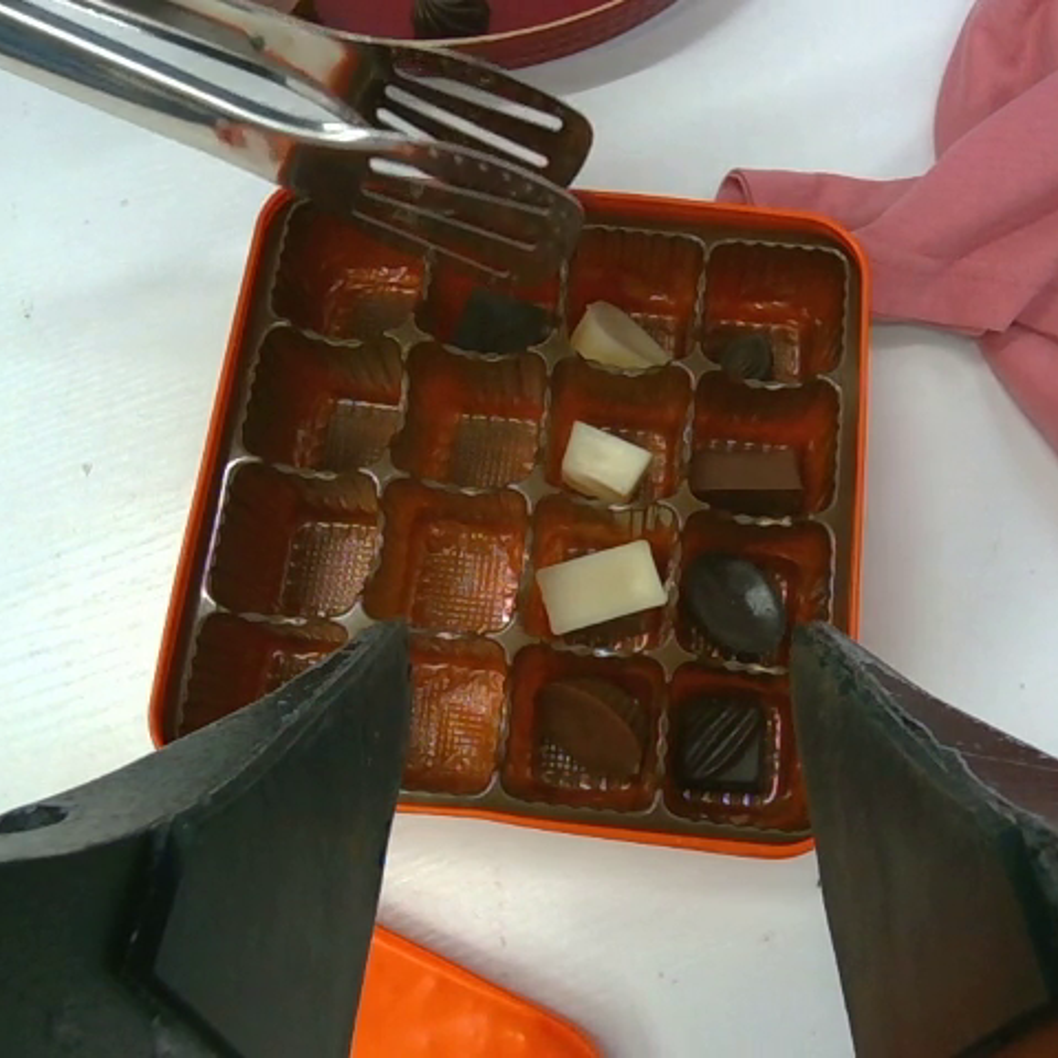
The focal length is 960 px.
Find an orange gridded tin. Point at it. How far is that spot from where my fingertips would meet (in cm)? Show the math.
Where the fingertips would meet: pixel (597, 640), depth ≈ 15.0 cm
Orange gridded tin: pixel (389, 508), depth ≈ 28.1 cm
Ahead = object depth - fingertip depth = 28.1 - 15.0 = 13.1 cm
Right of the fingertips ≈ -6.3 cm
Down from the fingertips ≈ -2.4 cm
Straight-line distance = sqrt(ahead^2 + right^2 + down^2) = sqrt(13.1^2 + (-6.3)^2 + (-2.4)^2) = 14.7 cm
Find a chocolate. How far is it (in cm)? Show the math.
Position in the image: (732, 596)
Opposite edges: (697, 559), (776, 649)
Size in pixels = sqrt((776 - 697)^2 + (649 - 559)^2) = 120 px
Physical size ≈ 3.5 cm
Distance = focal length * physical size / size in pixels = 960 * 3.5 / 120 = 28.0 cm
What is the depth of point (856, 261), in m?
0.28
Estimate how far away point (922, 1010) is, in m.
0.09
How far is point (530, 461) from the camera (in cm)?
29.8
